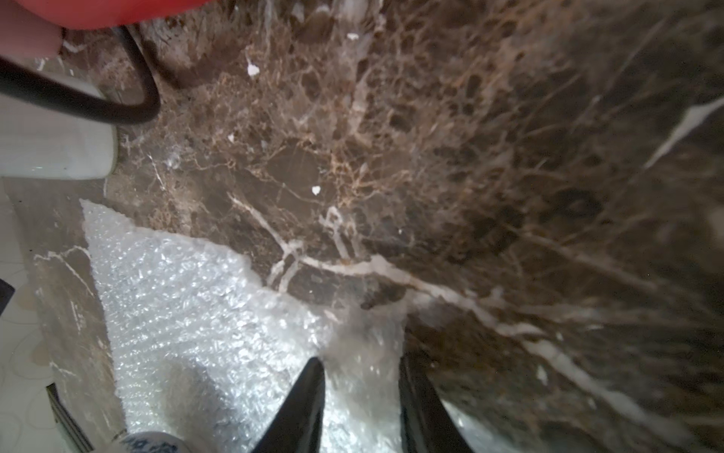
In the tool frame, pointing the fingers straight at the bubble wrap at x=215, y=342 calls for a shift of 93 mm left and 45 mm down.
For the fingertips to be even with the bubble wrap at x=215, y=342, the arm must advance 49 mm.
